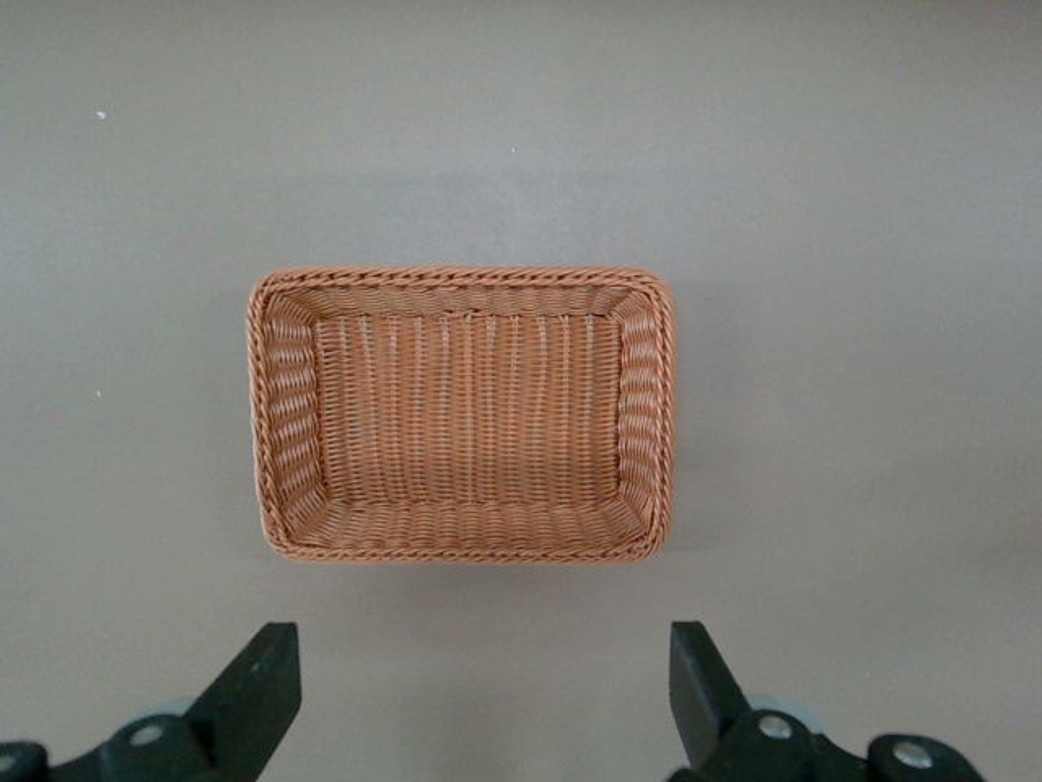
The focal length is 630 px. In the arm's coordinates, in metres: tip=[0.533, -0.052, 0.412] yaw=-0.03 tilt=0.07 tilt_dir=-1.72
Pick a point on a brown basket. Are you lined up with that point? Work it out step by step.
Brown basket: pixel (450, 414)
Spot straight below the gripper: (518, 396)
Gap right in the picture ≈ -0.064 m
Gap up in the picture ≈ -0.015 m
Picture right, in the arm's axes = (cos(yaw), sin(yaw)) = (cos(-0.03), sin(-0.03)) = (1.000, -0.030)
Picture up, in the arm's axes = (-sin(yaw), cos(yaw)) = (0.030, 1.000)
Move = gap right × picture right + gap up × picture up = -0.064 × (1.000, -0.030) + (-0.015) × (0.030, 1.000) = (-0.064, -0.013) m
Goal = tip + move = (0.533, -0.052) + (-0.064, -0.013) = (0.469, -0.065) m
Length of the move = √((-0.064)² + (-0.013)²) = 0.065 m
Lined up (within 0.02 m)? 0.065 ≥ 0.02, so no
